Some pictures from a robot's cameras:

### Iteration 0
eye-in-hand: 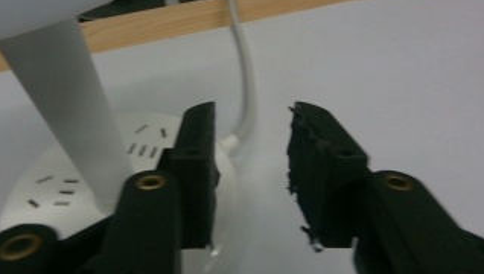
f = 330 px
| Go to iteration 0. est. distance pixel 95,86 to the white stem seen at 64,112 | 1.3 centimetres |

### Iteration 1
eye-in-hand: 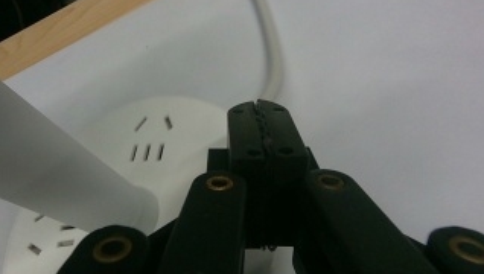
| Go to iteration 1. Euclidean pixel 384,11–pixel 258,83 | 8.2 centimetres |
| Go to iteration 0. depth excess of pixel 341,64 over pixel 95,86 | 16.6 centimetres |
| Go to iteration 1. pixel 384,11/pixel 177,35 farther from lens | Pixel 177,35 |
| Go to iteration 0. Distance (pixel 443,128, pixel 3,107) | 32.2 centimetres |
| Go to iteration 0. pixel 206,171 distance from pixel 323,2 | 33.0 centimetres |
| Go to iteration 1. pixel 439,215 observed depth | 13.1 centimetres |
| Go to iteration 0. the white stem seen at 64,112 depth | 10.6 centimetres |
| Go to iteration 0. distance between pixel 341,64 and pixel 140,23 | 21.0 centimetres |
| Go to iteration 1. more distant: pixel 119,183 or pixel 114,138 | Pixel 114,138 |
